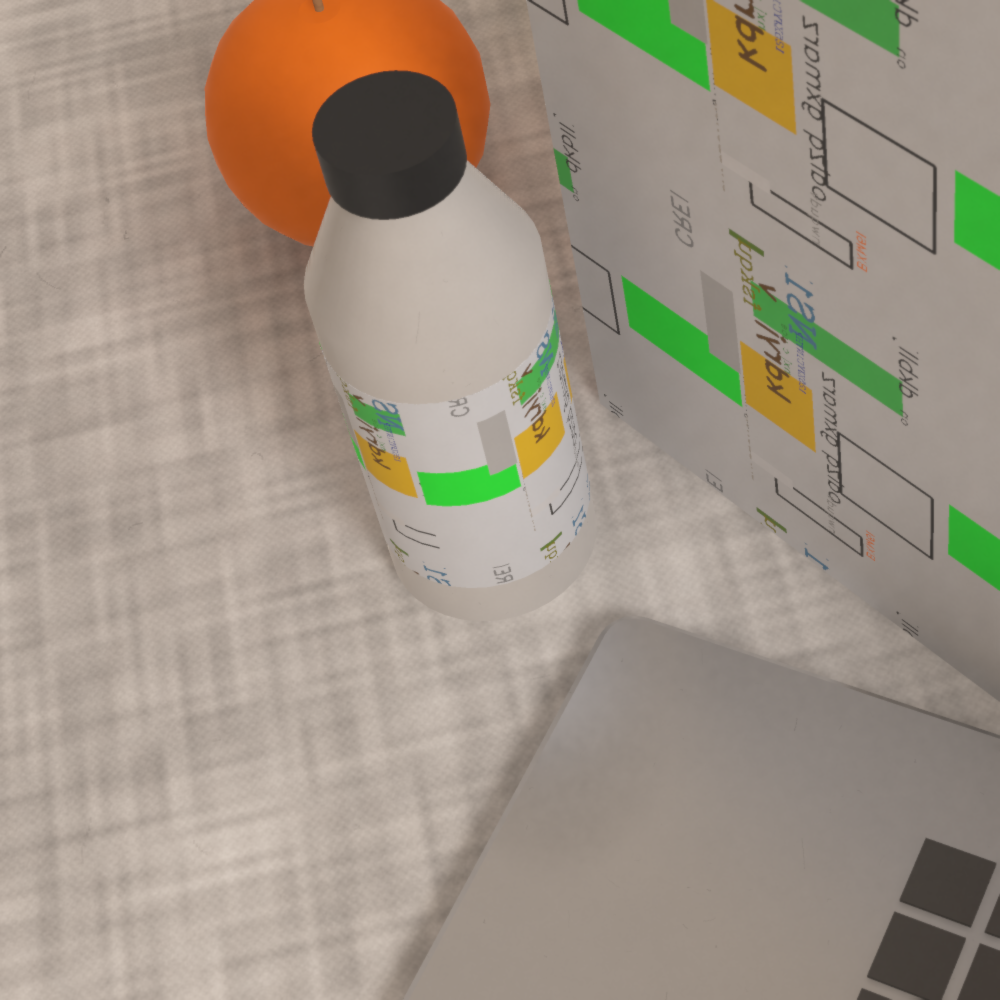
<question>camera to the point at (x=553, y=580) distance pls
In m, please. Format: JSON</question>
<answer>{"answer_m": 0.547}</answer>
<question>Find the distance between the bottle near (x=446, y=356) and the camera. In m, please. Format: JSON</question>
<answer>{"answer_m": 0.470}</answer>
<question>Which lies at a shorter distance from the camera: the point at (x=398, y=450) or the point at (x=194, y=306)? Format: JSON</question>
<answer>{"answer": "point at (x=398, y=450)"}</answer>
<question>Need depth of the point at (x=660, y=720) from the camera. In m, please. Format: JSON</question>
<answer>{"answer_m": 0.513}</answer>
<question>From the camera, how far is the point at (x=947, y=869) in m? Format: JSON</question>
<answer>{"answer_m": 0.479}</answer>
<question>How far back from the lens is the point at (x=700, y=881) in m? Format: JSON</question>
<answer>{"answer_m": 0.488}</answer>
